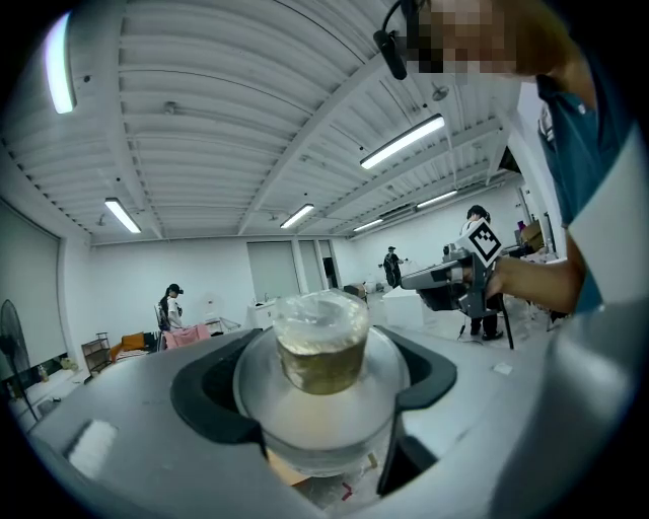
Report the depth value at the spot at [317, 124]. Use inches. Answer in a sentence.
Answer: Looking through the camera, the spot at [317, 124] is about 49in away.
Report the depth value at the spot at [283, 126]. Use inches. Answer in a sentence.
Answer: Looking through the camera, the spot at [283, 126] is about 53in away.
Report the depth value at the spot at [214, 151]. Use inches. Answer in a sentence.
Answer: Looking through the camera, the spot at [214, 151] is about 54in away.
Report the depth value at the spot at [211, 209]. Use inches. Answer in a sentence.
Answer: Looking through the camera, the spot at [211, 209] is about 101in away.
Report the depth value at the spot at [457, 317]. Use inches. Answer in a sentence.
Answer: Looking through the camera, the spot at [457, 317] is about 82in away.
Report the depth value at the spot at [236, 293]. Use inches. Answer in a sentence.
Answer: Looking through the camera, the spot at [236, 293] is about 143in away.
